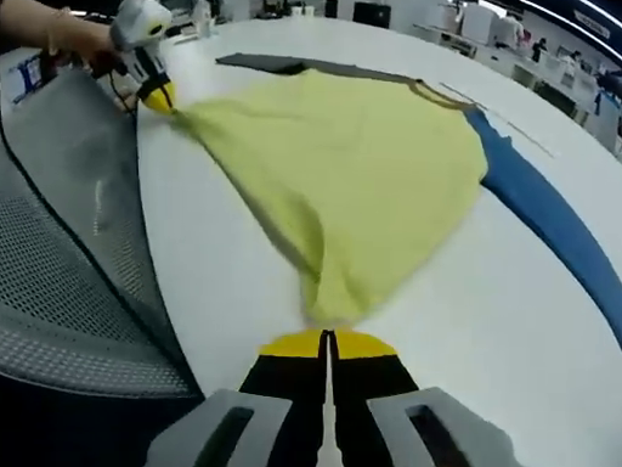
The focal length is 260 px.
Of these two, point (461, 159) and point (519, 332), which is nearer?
point (519, 332)

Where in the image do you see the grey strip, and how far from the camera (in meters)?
(297, 66), 0.447 meters

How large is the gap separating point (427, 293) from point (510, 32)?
474.7 centimetres

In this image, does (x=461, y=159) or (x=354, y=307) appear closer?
(x=354, y=307)

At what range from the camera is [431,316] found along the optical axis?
15.2cm

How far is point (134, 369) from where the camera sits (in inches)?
4.54

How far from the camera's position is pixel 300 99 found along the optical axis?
33.3cm

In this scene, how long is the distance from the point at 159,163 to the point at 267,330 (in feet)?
0.757

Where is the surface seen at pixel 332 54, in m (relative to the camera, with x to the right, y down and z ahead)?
(0.047, -0.455, 0.539)

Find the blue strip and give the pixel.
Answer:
[558, 230]

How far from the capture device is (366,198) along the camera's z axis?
21.3cm

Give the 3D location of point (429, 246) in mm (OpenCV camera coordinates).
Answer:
(91, 11, 184)

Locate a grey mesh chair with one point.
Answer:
[41, 279]

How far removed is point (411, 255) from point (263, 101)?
0.297 metres

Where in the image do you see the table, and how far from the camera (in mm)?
(491,327), 141 mm

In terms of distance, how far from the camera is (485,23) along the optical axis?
51.03 inches

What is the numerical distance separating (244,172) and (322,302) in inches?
5.75

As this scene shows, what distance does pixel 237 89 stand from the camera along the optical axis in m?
0.379

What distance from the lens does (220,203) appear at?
0.707 feet

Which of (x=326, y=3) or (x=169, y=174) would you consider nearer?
(x=169, y=174)

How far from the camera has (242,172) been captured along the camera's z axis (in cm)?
23.6

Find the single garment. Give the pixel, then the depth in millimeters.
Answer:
(357, 169), 236 millimeters
